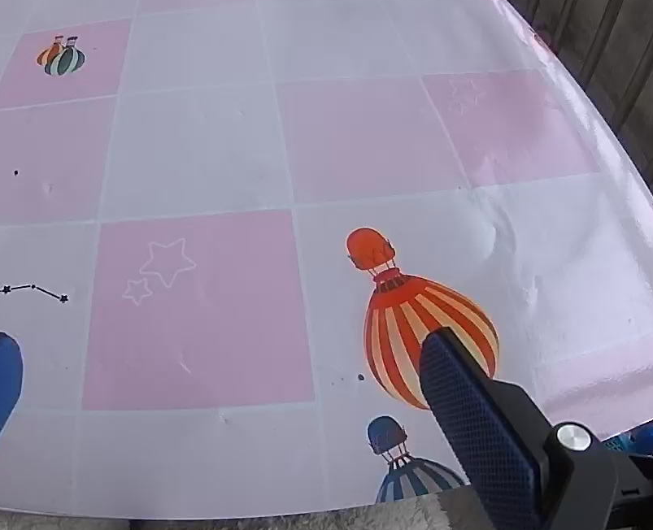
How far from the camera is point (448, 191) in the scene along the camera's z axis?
0.843ft

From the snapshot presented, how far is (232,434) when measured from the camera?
18.4cm

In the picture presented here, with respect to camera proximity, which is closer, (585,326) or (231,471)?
(231,471)

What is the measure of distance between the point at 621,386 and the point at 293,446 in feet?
0.511

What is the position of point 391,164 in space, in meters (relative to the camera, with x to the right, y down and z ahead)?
(0.036, -0.053, 0.264)

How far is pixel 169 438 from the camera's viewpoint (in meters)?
0.180

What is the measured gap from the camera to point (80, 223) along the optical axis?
0.225 meters

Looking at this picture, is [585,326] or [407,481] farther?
[585,326]

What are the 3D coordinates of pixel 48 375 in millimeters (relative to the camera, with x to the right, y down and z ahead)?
(-114, 51, 184)

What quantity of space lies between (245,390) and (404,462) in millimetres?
70

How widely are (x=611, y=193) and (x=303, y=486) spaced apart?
0.236 m

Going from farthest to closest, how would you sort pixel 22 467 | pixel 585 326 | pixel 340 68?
pixel 340 68 → pixel 585 326 → pixel 22 467

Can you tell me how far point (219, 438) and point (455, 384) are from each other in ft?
0.372

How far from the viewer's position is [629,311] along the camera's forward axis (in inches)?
8.87

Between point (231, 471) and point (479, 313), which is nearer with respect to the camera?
point (231, 471)

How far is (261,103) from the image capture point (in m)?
0.281

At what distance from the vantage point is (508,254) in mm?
239

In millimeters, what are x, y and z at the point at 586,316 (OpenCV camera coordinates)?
(130, 29, 223)

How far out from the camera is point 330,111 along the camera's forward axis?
283 millimetres

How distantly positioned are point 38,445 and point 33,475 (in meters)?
0.013

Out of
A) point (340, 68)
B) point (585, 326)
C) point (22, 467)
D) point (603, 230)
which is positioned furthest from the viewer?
point (340, 68)

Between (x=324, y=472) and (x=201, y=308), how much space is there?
87mm

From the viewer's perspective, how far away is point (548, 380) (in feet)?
0.675
